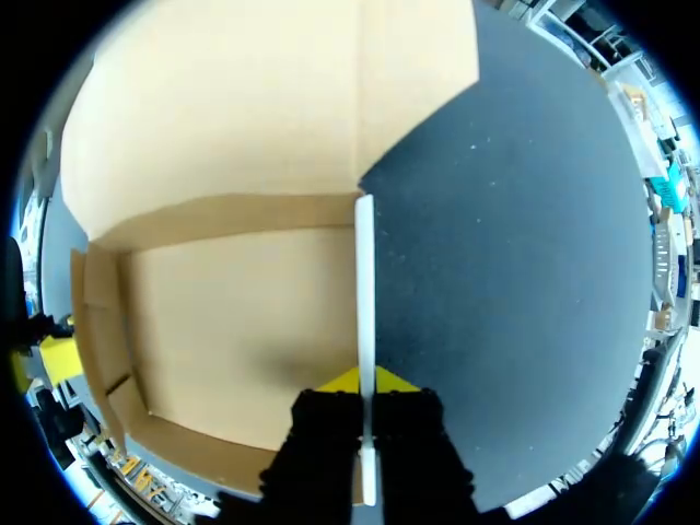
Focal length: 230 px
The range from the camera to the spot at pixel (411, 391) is 7.7 cm.
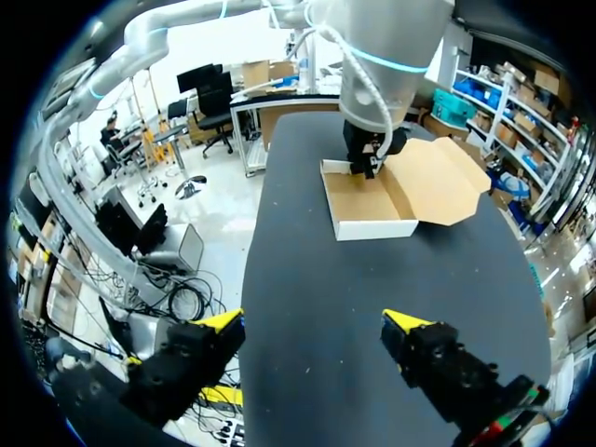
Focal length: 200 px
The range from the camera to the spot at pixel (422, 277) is 27.6 cm.
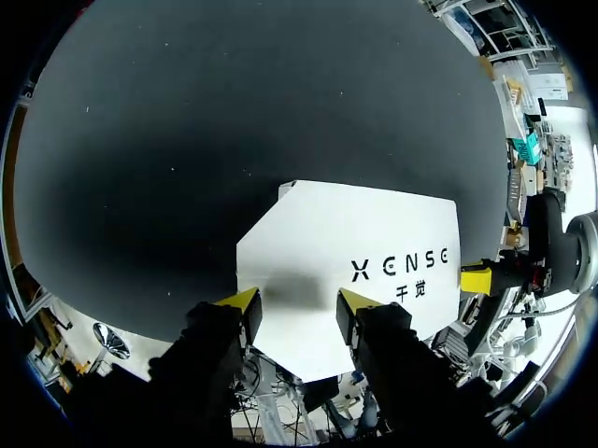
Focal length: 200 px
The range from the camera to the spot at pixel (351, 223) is 13.9 cm.
